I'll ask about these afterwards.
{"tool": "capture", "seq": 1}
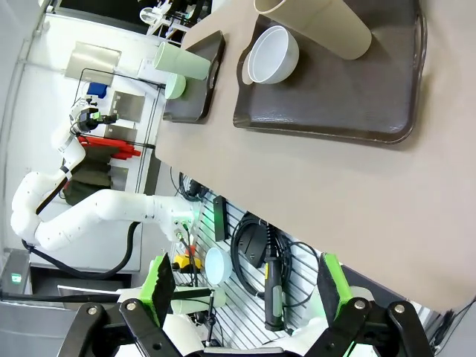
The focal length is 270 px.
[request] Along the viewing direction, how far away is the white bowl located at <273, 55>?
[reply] Its depth is about 0.5 metres.
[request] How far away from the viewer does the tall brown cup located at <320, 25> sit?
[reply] It's roughly 0.3 metres from the lens.
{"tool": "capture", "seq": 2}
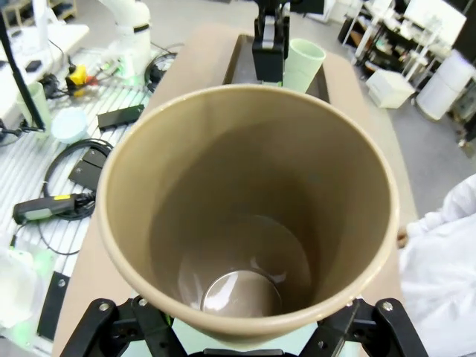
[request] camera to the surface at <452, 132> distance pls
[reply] About 2.5 metres from the camera.
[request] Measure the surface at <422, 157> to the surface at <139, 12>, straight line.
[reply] 2.4 metres
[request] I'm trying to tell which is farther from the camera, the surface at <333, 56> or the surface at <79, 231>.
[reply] It would be the surface at <333, 56>.
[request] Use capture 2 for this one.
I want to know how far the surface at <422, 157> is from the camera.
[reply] About 2.1 metres.
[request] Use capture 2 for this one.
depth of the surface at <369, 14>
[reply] I'd estimate 2.5 metres.
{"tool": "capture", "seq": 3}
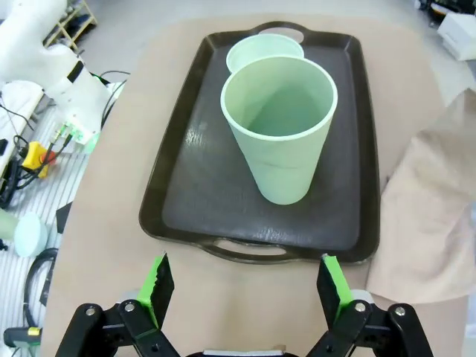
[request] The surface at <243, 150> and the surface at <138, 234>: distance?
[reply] Around 0.2 metres, point to point.
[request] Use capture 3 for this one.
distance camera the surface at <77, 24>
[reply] About 2.3 metres from the camera.
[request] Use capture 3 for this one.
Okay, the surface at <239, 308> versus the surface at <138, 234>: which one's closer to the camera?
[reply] Pretty sure it's the surface at <239, 308>.
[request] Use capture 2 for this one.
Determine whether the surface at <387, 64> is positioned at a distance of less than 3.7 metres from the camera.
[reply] Yes.
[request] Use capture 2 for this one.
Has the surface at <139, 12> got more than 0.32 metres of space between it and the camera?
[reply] Yes.
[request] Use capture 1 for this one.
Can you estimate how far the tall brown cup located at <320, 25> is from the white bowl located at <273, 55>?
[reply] About 0.2 metres apart.
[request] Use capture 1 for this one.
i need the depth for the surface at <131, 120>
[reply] 4.1 metres from the camera.
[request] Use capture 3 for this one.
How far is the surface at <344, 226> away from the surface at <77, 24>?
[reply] Estimated: 3.4 metres.
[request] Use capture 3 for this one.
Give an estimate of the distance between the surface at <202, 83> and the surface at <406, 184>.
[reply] It comes to 0.3 metres.
